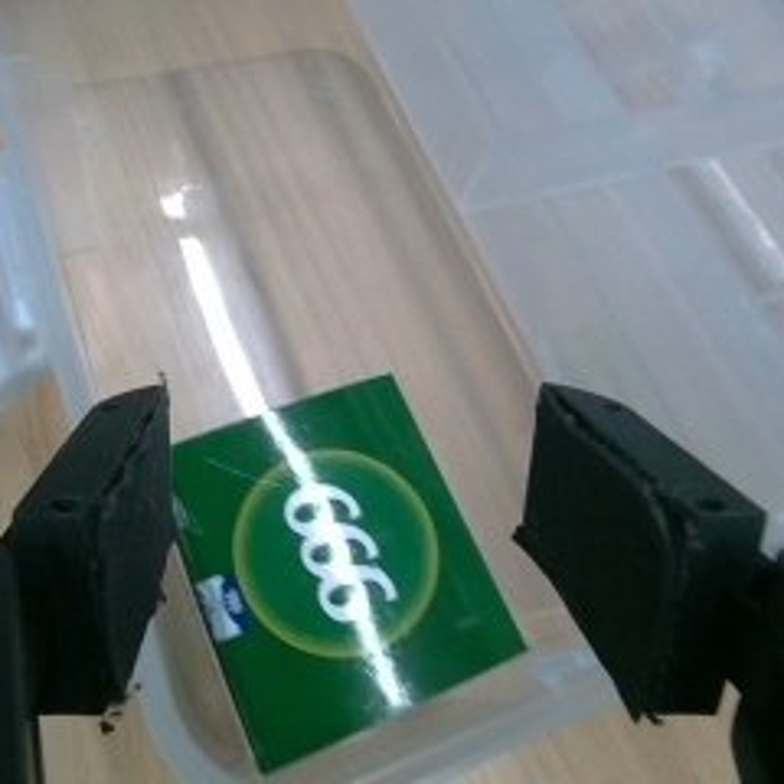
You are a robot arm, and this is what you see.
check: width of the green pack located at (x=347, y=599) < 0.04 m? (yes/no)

no

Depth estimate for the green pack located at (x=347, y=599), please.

0.180 m

